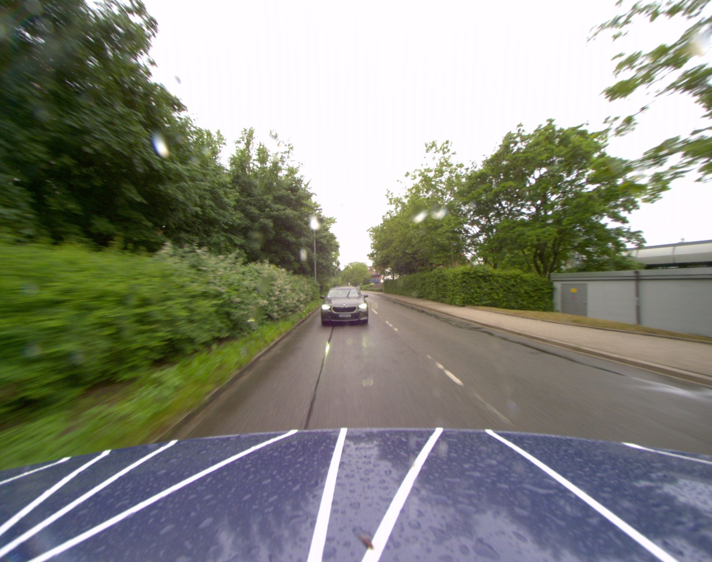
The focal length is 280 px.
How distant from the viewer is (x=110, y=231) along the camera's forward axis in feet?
27.1

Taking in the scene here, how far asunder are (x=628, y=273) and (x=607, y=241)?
2635 millimetres

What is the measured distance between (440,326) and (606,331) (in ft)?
16.3

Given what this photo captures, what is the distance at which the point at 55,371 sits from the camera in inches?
104

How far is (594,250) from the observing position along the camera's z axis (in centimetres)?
2205

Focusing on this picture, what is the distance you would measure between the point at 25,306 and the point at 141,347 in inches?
48.3

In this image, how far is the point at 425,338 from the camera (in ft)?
28.8

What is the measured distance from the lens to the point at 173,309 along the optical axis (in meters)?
4.78

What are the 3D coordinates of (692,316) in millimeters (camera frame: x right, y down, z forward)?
(14218, 1501, 12572)

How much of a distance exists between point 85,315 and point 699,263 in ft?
121

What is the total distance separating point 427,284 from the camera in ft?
82.3

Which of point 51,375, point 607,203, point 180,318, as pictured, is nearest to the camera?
point 51,375

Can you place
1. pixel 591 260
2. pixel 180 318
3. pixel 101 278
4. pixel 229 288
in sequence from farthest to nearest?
pixel 591 260 → pixel 229 288 → pixel 180 318 → pixel 101 278

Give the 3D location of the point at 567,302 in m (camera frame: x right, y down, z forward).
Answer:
(13.01, 1.33, 18.06)

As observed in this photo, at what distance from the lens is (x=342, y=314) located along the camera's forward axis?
10447 millimetres

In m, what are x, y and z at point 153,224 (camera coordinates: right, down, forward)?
(-7.77, -2.15, 10.54)

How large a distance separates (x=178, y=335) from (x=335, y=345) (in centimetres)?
412

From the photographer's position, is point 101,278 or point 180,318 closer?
point 101,278

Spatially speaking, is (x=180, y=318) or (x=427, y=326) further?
(x=427, y=326)

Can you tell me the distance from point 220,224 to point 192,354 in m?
11.4

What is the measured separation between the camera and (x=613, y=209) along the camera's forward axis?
18.2m

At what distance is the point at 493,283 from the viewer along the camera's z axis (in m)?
17.7

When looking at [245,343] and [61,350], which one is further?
[245,343]
